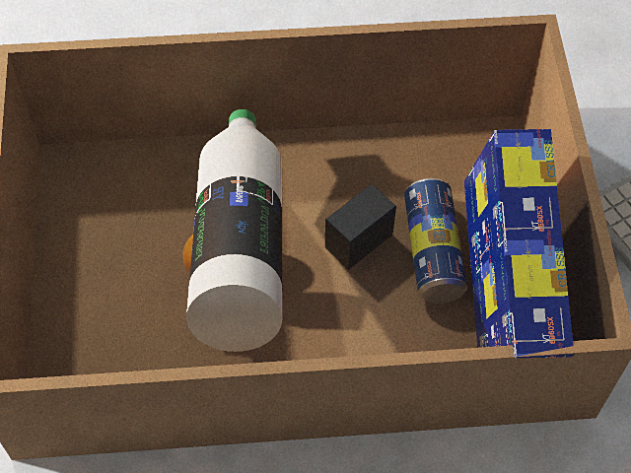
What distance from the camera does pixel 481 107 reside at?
135.1 cm

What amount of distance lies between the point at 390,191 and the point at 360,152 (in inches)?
2.56

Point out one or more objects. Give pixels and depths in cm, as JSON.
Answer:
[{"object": "box", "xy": [360, 226], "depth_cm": 121.7}, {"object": "can", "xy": [435, 241], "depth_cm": 121.9}]

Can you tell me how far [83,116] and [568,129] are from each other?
54.5 centimetres

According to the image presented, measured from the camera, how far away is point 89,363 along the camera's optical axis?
3.942 ft

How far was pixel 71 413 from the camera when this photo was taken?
1.058 meters

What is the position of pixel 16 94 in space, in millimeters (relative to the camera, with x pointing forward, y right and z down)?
(1229, -324, -154)

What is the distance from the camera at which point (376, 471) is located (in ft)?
3.761

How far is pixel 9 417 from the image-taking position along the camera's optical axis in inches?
41.51

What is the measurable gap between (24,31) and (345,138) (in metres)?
0.437

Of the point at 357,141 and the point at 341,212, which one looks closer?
the point at 341,212

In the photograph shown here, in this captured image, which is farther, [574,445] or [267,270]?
[574,445]

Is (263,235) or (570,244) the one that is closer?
(263,235)

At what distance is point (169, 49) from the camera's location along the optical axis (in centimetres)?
121.7

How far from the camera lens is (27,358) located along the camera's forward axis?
1.199m

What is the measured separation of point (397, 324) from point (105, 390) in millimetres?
350

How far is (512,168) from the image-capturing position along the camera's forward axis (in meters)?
1.074

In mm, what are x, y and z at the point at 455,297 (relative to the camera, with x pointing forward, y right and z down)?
(1225, 150, 65)
